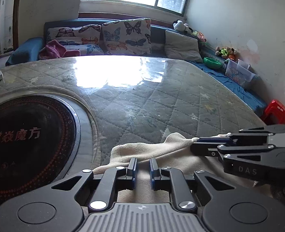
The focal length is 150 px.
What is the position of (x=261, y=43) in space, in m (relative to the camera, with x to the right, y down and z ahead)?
(1.582, -1.005, 1.395)

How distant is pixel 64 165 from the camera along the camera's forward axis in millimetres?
161

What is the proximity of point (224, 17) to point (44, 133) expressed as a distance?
8.854 feet

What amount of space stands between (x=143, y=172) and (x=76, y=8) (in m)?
1.95

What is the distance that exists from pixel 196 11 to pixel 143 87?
9.510 feet

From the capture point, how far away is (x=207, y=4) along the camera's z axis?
1990 mm

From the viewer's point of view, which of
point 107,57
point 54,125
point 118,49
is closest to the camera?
point 54,125

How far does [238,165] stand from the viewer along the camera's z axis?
117mm

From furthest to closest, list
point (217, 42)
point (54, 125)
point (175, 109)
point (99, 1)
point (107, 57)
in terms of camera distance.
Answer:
point (217, 42)
point (99, 1)
point (107, 57)
point (175, 109)
point (54, 125)

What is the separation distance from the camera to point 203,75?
0.53 metres

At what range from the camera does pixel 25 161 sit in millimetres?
147

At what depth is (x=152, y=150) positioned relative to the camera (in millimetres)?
178

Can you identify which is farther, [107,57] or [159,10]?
[159,10]

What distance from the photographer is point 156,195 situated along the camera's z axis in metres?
0.14

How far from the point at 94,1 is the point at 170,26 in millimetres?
1328

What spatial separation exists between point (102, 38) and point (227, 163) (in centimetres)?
174.9

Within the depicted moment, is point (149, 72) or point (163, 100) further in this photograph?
point (149, 72)

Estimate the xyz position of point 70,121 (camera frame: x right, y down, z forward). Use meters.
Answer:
(-0.113, 0.008, 0.220)

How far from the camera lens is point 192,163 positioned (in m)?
0.17

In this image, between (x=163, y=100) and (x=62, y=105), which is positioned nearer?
(x=62, y=105)

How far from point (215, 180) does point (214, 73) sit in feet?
6.29

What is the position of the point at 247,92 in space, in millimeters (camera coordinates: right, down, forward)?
(1276, -309, 1526)

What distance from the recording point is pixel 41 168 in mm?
148
